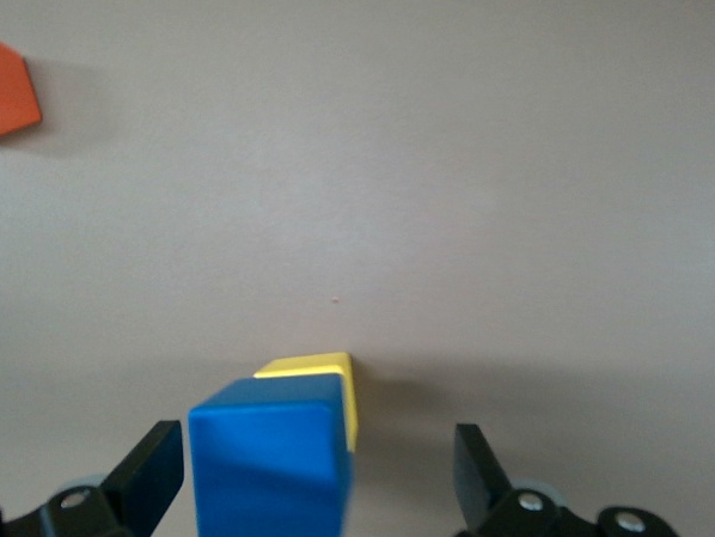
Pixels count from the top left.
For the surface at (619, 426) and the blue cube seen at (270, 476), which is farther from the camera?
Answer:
surface at (619, 426)
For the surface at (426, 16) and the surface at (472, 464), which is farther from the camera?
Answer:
surface at (426, 16)
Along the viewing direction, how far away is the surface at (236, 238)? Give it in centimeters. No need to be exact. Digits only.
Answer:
30
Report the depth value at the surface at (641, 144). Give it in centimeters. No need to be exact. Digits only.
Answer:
29
